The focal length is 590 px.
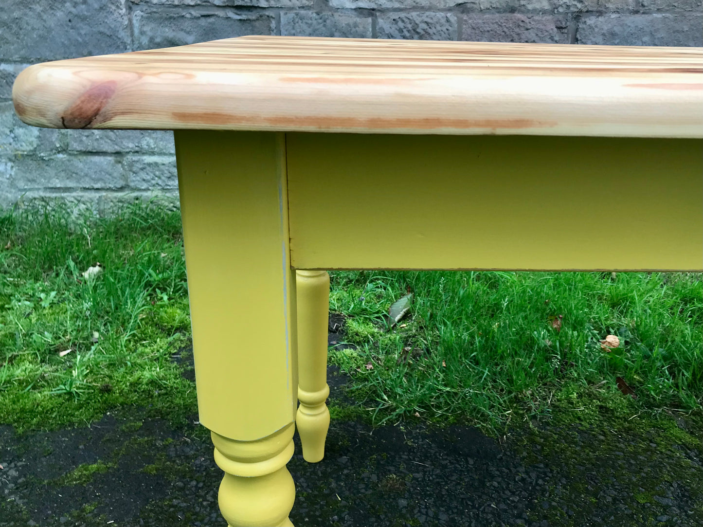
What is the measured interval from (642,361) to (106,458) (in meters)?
1.38

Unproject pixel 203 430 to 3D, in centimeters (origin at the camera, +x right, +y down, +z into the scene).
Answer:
(-35, 40, 140)

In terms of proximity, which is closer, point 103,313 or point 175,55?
point 175,55

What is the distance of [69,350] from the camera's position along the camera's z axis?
169 centimetres

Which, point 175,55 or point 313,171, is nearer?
point 313,171

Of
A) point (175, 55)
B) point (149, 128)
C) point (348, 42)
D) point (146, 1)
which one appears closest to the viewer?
point (149, 128)

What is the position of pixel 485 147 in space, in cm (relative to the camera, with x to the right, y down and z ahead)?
(10, -9, 45)

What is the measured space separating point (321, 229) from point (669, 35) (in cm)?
215

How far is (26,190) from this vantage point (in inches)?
95.5

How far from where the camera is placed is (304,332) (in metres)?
1.14

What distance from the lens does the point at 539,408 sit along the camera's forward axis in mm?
1483

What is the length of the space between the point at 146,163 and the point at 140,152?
5 centimetres

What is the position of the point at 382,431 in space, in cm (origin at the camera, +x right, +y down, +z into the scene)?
(7, 40, 141)

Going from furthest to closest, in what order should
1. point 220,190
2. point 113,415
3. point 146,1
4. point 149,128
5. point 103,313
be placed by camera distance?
point 146,1
point 103,313
point 113,415
point 220,190
point 149,128

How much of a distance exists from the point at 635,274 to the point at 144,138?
193cm

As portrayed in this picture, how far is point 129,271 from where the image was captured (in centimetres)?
202

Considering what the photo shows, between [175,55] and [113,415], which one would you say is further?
[113,415]

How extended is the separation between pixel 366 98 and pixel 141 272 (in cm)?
181

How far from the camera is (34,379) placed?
1.56 meters

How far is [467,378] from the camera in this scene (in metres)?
1.53

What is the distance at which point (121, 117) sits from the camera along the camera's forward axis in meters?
0.38

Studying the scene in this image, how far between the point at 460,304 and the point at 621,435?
23.2 inches

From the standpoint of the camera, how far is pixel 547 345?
167cm
